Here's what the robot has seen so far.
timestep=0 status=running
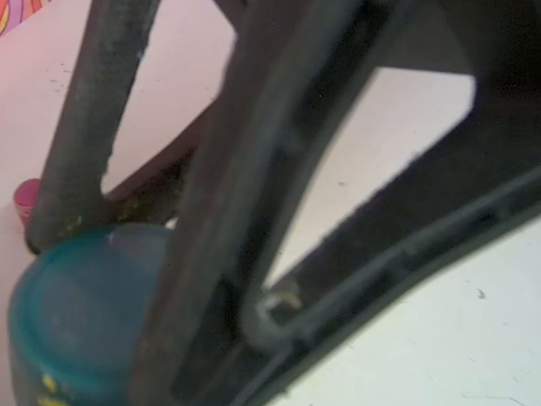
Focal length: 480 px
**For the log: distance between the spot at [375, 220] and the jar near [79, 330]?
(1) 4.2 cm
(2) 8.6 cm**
1

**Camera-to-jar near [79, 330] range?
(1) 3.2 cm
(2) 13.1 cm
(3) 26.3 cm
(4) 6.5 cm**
4

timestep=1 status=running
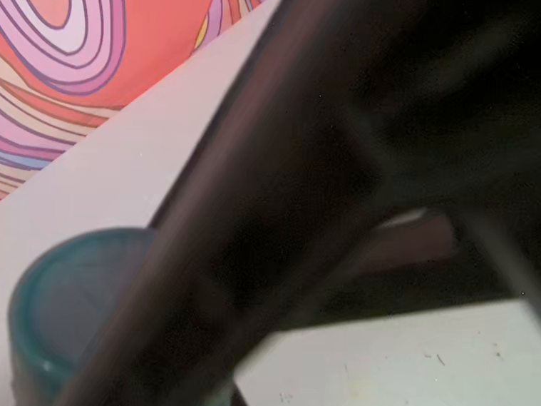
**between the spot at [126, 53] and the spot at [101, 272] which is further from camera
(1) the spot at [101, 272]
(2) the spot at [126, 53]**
2

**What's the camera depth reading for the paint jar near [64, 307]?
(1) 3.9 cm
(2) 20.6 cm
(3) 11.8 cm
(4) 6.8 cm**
4

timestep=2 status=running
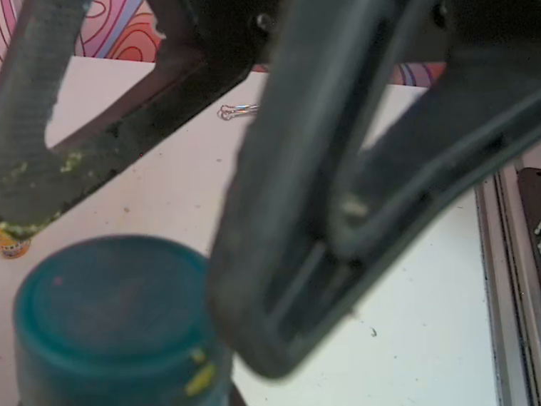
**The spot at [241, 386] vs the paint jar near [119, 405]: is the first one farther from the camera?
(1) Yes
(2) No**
1

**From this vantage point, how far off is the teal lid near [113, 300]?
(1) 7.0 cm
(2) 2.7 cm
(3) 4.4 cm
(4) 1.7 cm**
1

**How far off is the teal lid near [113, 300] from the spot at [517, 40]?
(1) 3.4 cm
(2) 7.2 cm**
2

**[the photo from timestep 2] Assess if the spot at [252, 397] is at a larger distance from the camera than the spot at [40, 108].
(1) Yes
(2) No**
1

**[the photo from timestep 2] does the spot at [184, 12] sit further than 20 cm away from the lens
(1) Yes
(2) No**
2

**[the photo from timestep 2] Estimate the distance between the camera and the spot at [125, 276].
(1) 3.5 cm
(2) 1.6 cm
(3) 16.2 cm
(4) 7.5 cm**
4

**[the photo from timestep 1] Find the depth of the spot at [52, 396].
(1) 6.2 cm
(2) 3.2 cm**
1

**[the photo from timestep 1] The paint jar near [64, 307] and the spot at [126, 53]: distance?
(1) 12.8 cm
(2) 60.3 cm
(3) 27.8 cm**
2

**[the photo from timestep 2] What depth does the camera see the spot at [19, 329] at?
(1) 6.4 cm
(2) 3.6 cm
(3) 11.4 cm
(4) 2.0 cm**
1

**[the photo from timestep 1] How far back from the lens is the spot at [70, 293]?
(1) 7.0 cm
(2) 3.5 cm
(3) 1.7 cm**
1

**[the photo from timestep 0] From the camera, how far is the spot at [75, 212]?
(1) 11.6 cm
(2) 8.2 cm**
2

